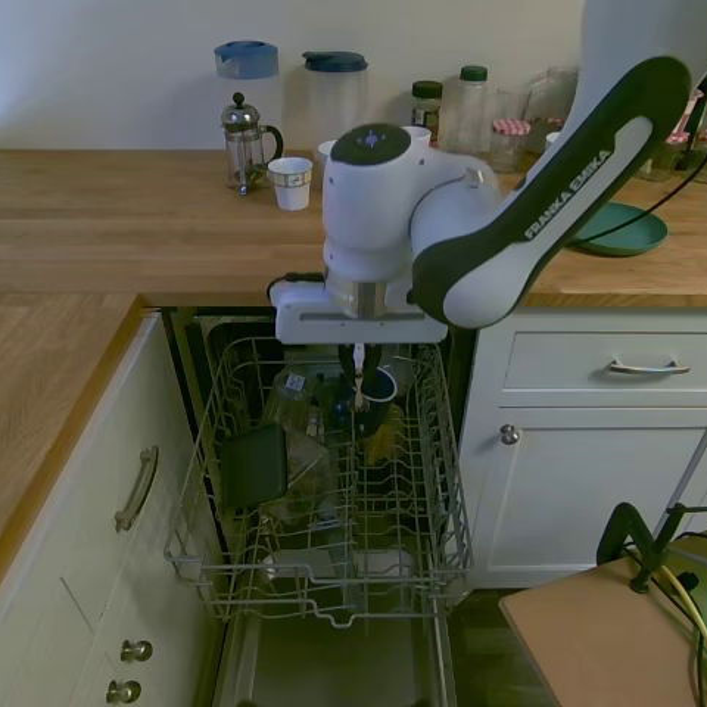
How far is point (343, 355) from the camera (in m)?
0.719
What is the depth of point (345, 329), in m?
0.672
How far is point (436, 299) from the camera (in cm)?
49.4
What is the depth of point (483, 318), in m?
0.502
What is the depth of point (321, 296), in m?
0.636
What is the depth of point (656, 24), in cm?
39.1
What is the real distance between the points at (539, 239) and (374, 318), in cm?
24.3
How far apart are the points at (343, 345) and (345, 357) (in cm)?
2.2
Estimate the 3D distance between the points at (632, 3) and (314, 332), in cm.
42.2
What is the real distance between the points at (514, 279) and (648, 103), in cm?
15.3
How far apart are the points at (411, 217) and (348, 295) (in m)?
0.103
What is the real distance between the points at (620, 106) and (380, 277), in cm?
25.7
